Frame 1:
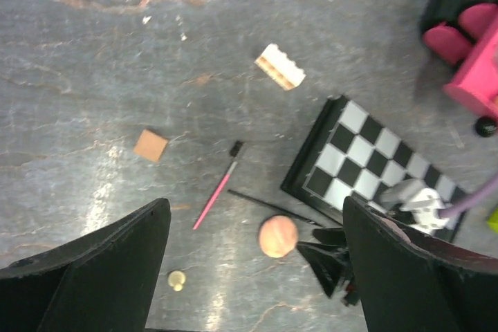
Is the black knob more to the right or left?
right
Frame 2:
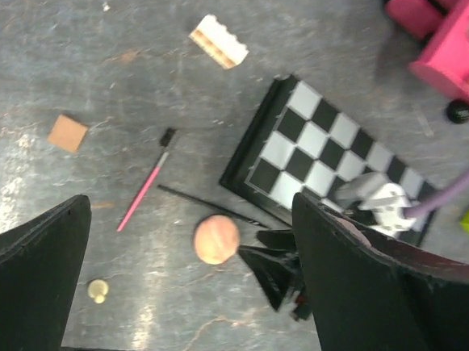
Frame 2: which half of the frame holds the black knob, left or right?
right
